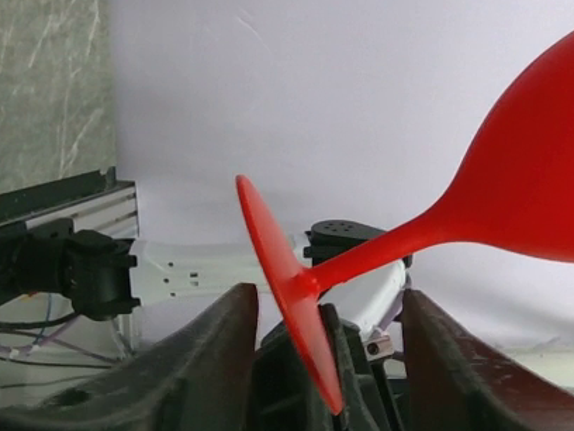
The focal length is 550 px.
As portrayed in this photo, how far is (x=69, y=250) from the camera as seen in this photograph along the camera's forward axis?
24.15 inches

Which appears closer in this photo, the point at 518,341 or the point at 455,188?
the point at 455,188

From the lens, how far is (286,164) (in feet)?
2.85

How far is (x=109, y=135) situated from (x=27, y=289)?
0.962ft

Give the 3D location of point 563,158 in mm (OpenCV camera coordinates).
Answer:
(76, -16, 144)

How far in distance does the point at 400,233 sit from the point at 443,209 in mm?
15

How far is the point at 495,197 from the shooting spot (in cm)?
15.5

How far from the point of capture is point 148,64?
0.86 m

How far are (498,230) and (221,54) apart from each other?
74.7cm

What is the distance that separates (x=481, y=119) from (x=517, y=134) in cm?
70.7

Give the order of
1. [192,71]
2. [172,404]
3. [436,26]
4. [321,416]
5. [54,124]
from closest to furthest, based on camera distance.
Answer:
1. [172,404]
2. [321,416]
3. [54,124]
4. [436,26]
5. [192,71]

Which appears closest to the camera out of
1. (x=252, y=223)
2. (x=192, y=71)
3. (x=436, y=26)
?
(x=252, y=223)

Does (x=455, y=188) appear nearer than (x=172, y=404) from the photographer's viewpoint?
No

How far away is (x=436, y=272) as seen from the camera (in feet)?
2.86

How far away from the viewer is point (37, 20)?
2.182 ft

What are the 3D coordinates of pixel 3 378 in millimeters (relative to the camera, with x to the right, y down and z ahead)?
(-485, 279, 981)

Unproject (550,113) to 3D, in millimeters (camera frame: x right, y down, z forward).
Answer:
(74, -28, 147)

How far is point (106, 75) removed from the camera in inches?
32.63

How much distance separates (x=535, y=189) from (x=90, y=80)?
2.453 ft

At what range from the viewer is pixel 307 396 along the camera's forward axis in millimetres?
212

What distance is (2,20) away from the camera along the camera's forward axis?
609 millimetres

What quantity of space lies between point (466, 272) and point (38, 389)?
74.6 centimetres

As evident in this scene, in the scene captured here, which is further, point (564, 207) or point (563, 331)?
point (563, 331)
